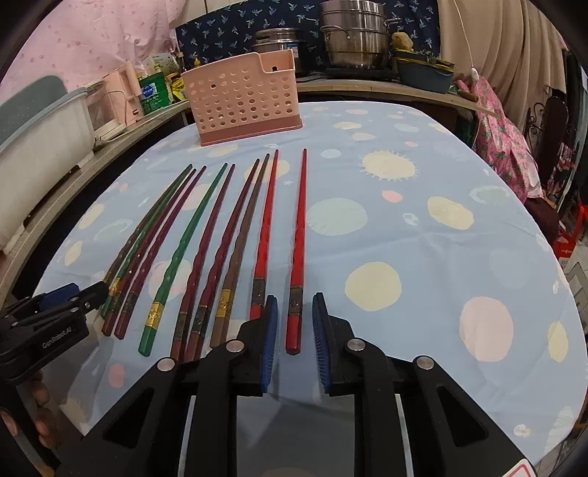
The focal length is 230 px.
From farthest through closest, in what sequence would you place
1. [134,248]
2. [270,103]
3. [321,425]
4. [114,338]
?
1. [270,103]
2. [134,248]
3. [114,338]
4. [321,425]

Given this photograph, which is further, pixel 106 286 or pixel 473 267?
pixel 106 286

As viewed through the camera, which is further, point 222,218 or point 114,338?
point 222,218

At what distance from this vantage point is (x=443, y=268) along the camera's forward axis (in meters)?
0.13

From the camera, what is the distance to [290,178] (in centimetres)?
22.9

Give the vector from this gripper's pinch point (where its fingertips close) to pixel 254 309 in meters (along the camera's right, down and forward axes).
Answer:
(-0.025, 0.000, 0.000)

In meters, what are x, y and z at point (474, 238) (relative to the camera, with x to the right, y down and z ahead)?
(0.145, -0.006, 0.143)

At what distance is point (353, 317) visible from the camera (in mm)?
121

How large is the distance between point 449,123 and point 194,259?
943 mm

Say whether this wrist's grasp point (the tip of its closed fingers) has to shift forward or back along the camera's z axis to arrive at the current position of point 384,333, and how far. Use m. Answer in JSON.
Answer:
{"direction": "back", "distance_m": 0.019}

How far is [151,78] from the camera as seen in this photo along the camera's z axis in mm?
538

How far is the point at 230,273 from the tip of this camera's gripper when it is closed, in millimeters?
52

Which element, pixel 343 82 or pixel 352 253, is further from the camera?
pixel 343 82

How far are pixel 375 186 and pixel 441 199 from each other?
6.7cm

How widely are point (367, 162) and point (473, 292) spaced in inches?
7.02

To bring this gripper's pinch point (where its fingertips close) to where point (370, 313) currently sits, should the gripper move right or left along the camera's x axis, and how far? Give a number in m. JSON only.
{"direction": "right", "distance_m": 0.041}

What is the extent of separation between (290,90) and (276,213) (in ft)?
0.81

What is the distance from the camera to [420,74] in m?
0.52

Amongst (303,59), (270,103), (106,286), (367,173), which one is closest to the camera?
(106,286)

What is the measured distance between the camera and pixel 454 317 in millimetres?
107

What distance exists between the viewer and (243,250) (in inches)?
6.55

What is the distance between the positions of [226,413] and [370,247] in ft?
0.45

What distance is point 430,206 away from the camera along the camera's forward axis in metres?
0.17

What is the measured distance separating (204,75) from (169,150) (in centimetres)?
18.5

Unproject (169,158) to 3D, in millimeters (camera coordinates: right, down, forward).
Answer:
(-233, -163, 350)

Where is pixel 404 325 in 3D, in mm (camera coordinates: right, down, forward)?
(61, 44, 112)

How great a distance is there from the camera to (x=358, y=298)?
0.421 ft
